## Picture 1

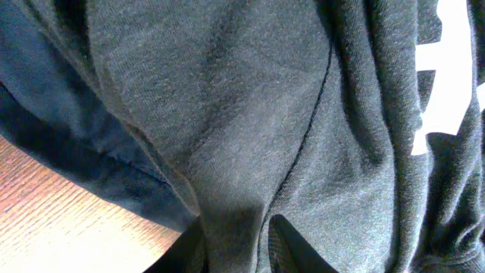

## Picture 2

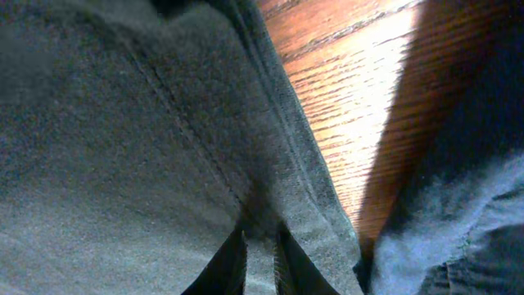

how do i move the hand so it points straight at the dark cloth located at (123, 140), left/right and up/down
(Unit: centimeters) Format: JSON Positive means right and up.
{"right_cm": -4, "up_cm": 4}
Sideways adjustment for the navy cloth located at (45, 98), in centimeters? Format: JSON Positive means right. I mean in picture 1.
{"right_cm": -9}
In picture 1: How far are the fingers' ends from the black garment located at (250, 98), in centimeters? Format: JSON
{"estimate_cm": 6}
